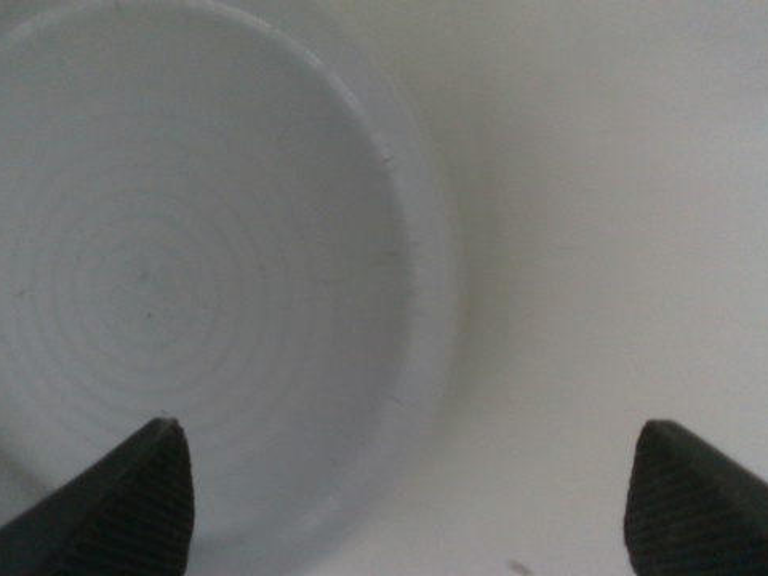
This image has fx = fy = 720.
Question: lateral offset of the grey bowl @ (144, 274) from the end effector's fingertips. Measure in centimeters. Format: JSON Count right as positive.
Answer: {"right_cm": -8}

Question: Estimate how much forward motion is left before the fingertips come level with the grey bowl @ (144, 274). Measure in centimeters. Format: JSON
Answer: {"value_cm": 11}

